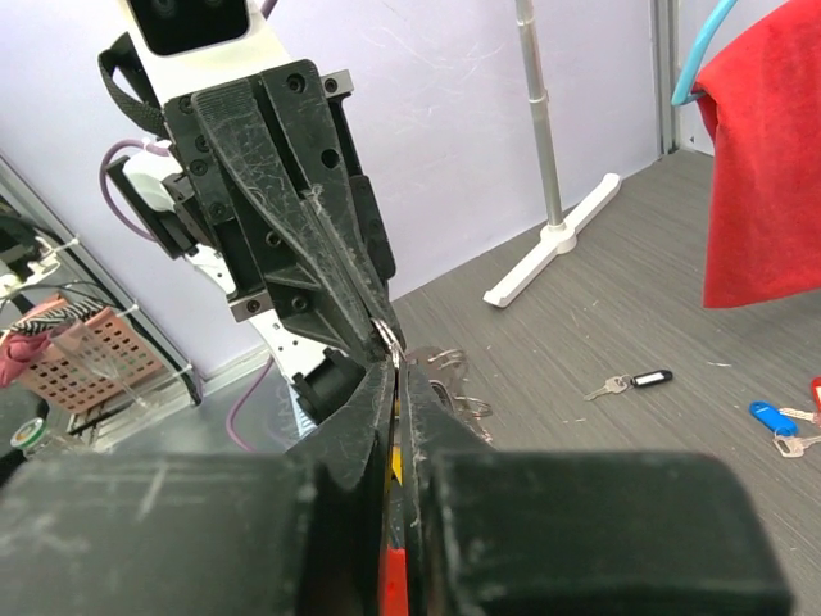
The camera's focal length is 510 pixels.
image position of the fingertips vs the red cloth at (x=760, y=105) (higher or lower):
Lower
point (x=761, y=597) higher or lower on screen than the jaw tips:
Lower
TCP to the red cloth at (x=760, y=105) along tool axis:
27 cm
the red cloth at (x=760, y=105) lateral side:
Right
